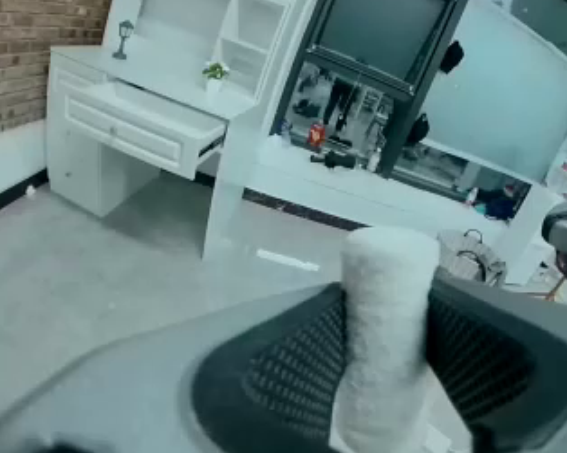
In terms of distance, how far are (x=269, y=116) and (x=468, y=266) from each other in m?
1.502

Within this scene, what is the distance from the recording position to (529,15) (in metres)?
1.063

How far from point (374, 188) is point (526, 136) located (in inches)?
58.07

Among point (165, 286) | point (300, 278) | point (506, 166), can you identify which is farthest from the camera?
point (506, 166)

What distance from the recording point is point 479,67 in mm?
1413

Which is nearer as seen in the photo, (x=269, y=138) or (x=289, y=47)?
(x=289, y=47)

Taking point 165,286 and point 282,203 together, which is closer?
point 165,286

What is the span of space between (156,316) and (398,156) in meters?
1.749

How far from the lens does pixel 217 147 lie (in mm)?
1072

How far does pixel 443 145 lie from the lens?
5.904 feet

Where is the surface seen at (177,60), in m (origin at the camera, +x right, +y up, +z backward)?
(-0.677, 0.912, -1.448)

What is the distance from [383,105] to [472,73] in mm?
748

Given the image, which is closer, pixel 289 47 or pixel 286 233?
pixel 289 47

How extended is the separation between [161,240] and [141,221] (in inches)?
7.18

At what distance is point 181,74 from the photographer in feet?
4.194

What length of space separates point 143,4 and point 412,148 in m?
2.156

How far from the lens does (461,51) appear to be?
52.74 inches

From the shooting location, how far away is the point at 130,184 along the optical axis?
161.1 centimetres

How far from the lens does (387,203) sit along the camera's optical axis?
1788mm

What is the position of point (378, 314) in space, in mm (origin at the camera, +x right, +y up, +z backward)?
(31, -32, -92)

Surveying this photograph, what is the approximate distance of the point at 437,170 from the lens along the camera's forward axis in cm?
197.5

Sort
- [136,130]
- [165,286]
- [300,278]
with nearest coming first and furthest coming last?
[136,130] < [165,286] < [300,278]

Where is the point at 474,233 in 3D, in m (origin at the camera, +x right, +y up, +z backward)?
(1.163, -0.104, -1.455)
